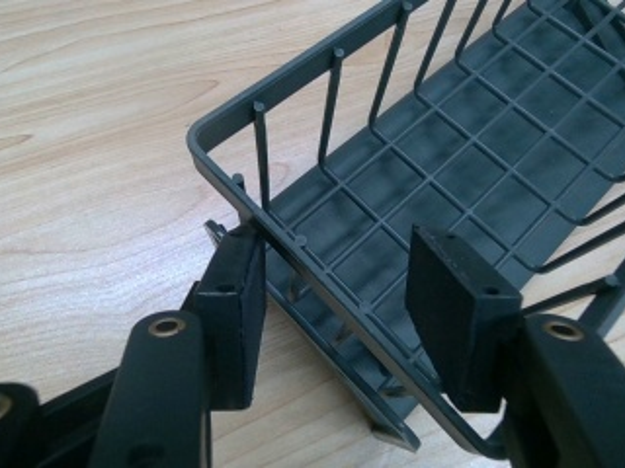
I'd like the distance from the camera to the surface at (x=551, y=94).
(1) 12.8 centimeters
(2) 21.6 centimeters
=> 2
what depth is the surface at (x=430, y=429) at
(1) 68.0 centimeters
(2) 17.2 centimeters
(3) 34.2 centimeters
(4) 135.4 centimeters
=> 2
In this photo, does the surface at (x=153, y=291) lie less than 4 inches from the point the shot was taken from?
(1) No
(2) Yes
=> 1
